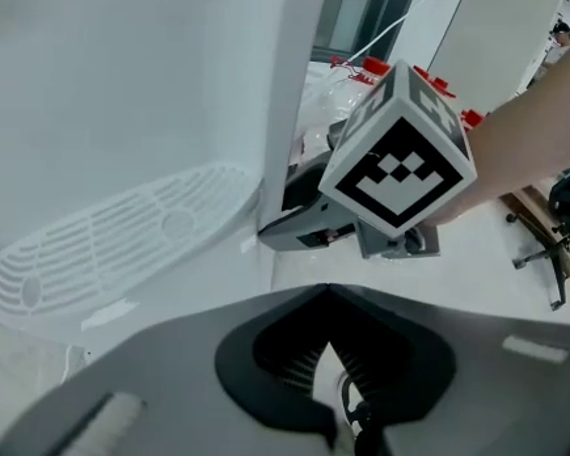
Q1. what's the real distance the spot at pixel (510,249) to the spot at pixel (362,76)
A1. Around 125.2 centimetres.

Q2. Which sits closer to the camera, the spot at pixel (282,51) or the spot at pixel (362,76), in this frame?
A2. The spot at pixel (282,51) is the nearer one.

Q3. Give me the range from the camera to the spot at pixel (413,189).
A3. About 8.3 centimetres.

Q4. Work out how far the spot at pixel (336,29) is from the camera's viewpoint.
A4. 79.4 centimetres or so.

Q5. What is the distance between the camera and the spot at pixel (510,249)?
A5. That's 68.4 centimetres.

